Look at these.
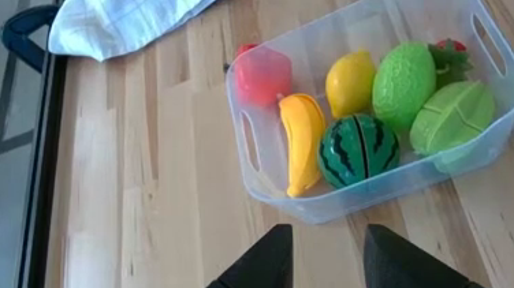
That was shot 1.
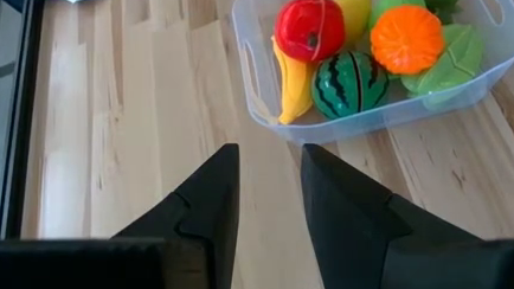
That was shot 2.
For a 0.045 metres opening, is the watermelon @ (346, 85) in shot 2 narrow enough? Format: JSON {"estimate": false}
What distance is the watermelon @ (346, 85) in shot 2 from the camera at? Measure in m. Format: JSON {"estimate_m": 0.305}
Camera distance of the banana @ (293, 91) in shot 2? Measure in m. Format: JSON {"estimate_m": 0.340}
